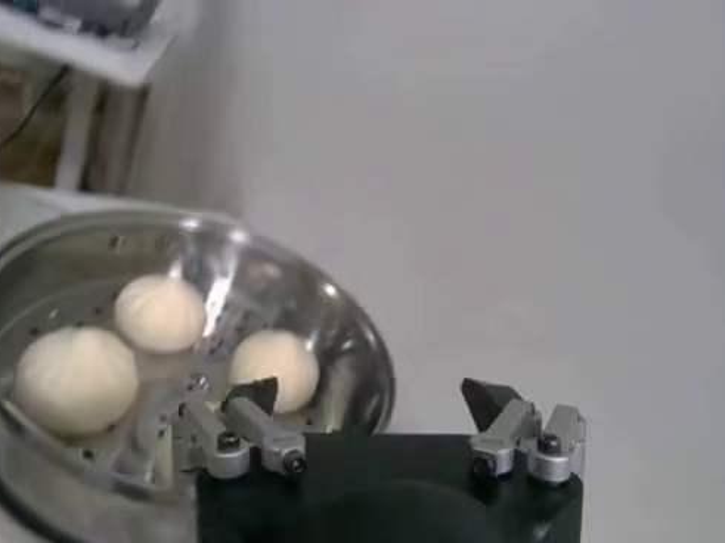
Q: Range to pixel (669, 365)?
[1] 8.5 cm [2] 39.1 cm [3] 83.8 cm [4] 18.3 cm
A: [2] 39.1 cm
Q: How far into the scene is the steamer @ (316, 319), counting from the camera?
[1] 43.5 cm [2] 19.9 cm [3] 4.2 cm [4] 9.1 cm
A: [1] 43.5 cm
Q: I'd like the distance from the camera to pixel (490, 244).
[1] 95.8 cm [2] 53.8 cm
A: [2] 53.8 cm
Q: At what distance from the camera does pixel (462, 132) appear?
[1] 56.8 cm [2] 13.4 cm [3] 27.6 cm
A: [1] 56.8 cm
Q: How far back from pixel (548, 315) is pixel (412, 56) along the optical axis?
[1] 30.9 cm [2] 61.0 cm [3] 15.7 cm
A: [3] 15.7 cm
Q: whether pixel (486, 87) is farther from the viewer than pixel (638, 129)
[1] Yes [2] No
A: [1] Yes
